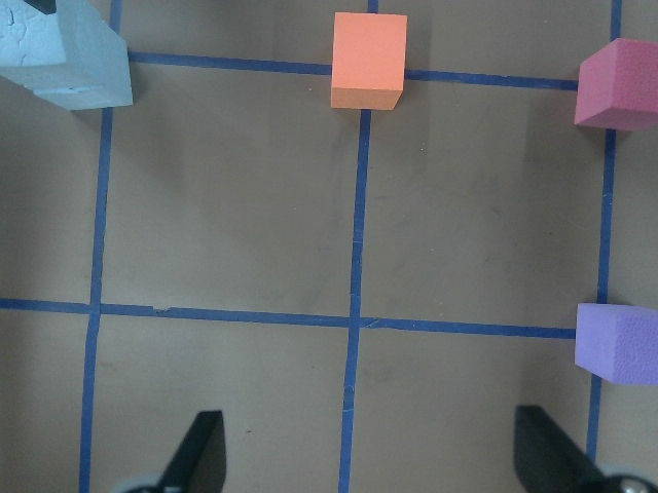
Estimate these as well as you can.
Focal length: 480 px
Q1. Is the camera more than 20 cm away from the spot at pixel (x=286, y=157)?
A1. Yes.

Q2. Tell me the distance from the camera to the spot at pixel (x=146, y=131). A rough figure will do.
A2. Approximately 45 cm.

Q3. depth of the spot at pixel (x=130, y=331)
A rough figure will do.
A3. Approximately 45 cm.

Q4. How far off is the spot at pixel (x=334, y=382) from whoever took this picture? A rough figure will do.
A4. Approximately 46 cm.

